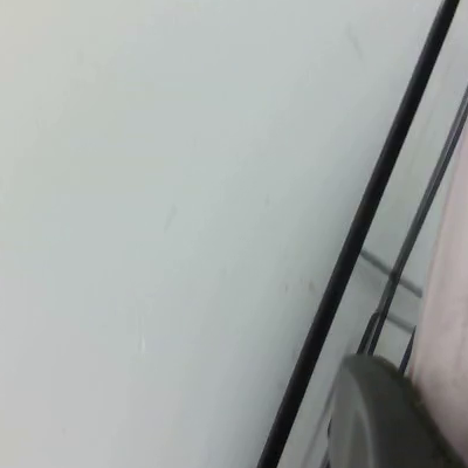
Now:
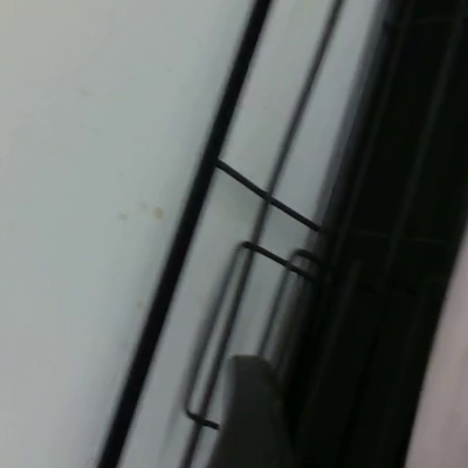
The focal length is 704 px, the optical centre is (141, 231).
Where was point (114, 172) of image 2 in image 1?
[282, 256]
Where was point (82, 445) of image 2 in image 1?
[248, 459]
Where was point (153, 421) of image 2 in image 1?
[299, 448]
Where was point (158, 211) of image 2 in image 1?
[311, 285]
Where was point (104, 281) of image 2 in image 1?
[271, 336]
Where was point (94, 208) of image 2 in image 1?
[267, 282]
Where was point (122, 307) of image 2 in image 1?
[281, 356]
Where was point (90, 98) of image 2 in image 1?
[270, 203]
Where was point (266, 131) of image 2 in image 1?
[395, 224]
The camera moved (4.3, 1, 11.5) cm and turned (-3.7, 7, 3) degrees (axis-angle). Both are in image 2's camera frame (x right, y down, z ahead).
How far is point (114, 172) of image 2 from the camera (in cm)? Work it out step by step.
In image 1: (282, 256)
Lens distortion: small
With the camera's turn undone = (282, 256) rotated by (3.7, -7, -3) degrees = (194, 205)
Shift in x = 194 - 114 = 80 px
Pixels from centre = 194 - 141 = 53 px
Depth = (focal length * move right - pixels from centre * move ahead) / shift = (704 * 4.3 - 53 * 11.5) / 80 = (3027.2 - 609.5) / 80 = 2417.7 / 80 = 30.2 cm
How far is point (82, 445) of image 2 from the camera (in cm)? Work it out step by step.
In image 1: (248, 459)
Lens distortion: small
With the camera's turn undone = (248, 459) rotated by (3.7, -7, -3) degrees = (170, 404)
Shift in x = 170 - 82 = 88 px
Pixels from centre = 170 - 141 = 29 px
Depth = (focal length * move right - pixels from centre * move ahead) / shift = (704 * 4.3 - 29 * 11.5) / 88 = (3027.2 - 333.5) / 88 = 2693.7 / 88 = 30.6 cm
